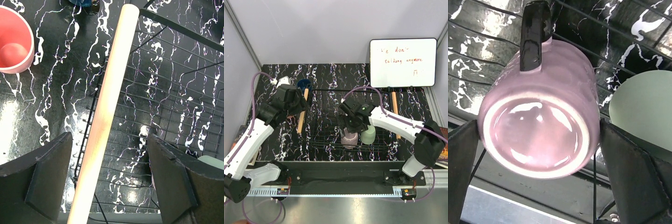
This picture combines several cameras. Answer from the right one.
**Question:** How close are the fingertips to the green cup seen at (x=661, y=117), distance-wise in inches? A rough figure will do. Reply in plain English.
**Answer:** From the fingertips, the distance to the green cup seen at (x=661, y=117) comes to 3 in.

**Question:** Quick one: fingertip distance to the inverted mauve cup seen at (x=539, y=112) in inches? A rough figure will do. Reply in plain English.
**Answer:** The distance separating the inverted mauve cup seen at (x=539, y=112) from the fingertips is 1 in.

